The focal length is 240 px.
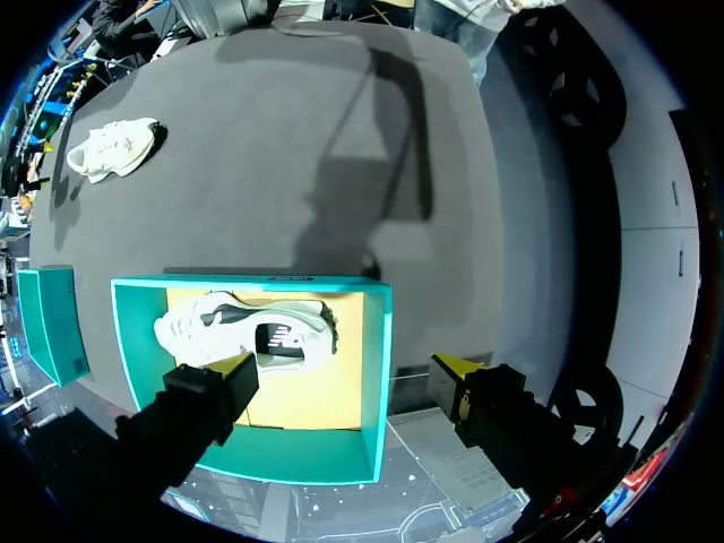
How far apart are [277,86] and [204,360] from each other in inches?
19.13

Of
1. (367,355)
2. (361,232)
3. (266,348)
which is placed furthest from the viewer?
(361,232)

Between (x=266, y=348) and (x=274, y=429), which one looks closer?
(x=266, y=348)

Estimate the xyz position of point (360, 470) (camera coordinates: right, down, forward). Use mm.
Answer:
(10, 307, 274)

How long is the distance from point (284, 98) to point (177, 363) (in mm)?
537

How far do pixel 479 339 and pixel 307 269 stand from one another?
0.348 metres

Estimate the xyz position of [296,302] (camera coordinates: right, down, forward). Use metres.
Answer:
(-0.082, 0.046, 0.339)

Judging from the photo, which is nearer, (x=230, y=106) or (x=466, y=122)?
(x=230, y=106)

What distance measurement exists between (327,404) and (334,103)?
0.537m

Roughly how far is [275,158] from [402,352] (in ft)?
1.283

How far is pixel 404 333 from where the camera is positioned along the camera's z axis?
1.277 feet

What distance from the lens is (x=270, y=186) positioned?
0.353 metres

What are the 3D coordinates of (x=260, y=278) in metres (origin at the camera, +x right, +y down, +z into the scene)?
(-0.111, 0.010, 0.272)

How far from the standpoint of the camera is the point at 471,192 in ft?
1.289

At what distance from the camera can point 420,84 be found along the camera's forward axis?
371 millimetres

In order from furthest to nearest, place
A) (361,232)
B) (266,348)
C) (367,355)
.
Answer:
(361,232) → (367,355) → (266,348)

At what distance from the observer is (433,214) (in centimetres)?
38.6

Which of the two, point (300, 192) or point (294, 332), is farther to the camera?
point (300, 192)

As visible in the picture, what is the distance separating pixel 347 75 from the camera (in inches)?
13.92

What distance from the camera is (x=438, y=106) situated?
37.7 centimetres

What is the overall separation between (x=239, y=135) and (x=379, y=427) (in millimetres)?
500

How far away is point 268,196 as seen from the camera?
353 millimetres

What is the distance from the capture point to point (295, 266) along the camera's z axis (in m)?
0.363
